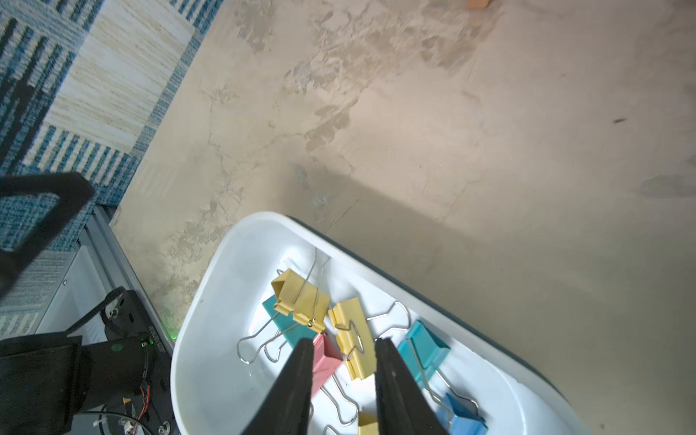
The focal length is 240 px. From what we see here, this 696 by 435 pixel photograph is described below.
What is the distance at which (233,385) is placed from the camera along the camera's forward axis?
213mm

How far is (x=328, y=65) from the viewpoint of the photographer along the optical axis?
287mm

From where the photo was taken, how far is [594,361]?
0.151 meters

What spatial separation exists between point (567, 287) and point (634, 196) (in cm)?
6.8

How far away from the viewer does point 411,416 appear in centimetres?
6.0

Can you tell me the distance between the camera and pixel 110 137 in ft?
1.442

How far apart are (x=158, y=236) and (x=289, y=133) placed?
0.256 m

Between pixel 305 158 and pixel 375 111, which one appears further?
pixel 305 158

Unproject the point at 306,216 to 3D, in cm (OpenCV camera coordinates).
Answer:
(-3.9, 0.1, 25.9)

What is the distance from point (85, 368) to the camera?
0.249 meters

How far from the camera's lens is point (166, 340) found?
1.038 feet

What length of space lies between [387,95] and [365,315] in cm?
19.6

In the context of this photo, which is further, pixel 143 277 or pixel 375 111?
pixel 143 277

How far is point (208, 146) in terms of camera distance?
0.355 m

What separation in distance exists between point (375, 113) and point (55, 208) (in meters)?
0.241

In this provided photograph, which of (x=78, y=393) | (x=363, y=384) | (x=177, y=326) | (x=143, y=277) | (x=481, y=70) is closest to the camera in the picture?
(x=363, y=384)

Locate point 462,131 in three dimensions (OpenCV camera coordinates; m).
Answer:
(0.101, -0.067, 0.209)
